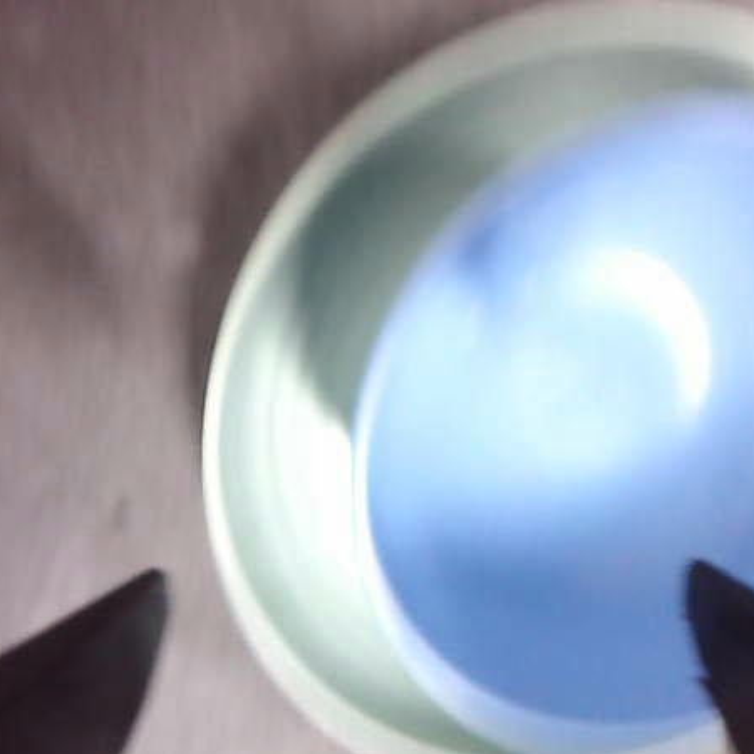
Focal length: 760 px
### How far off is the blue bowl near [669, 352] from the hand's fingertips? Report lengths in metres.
Estimated at 0.117 m.

